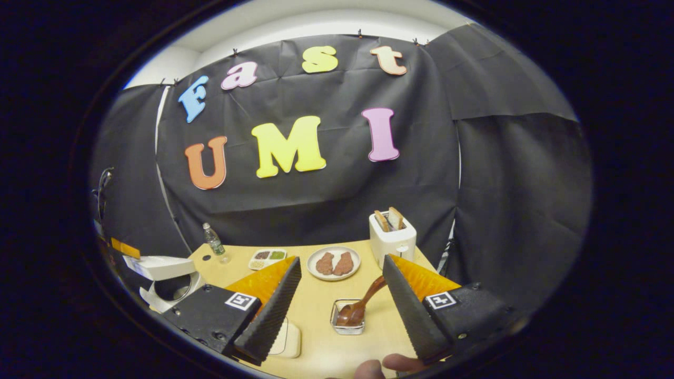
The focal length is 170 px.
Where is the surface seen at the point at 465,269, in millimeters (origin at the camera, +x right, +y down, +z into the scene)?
(788, 538, 712)

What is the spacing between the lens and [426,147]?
2.626 feet

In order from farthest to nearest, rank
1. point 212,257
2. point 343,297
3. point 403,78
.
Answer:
point 403,78, point 212,257, point 343,297

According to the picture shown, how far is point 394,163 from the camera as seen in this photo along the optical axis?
31.94 inches

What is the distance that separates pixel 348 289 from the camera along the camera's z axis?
449 millimetres

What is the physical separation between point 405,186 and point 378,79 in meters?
0.700

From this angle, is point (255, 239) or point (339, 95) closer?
point (339, 95)

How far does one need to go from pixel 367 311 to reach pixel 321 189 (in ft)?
2.044

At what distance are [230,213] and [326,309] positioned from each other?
73.6 cm

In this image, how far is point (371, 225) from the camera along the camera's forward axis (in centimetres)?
58.8

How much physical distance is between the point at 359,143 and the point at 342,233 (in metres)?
0.524

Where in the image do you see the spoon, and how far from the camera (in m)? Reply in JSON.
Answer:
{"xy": [363, 305], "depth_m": 0.291}

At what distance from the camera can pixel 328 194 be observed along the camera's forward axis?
81.2 centimetres

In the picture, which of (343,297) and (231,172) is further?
(231,172)

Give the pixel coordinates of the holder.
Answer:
(349,330)

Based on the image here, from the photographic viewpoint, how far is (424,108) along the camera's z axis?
751 millimetres

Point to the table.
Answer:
(320, 348)

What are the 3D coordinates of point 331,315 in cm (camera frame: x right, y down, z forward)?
(-1.8, 34.6, 31.6)

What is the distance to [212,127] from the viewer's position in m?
0.662

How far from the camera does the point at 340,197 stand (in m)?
0.821
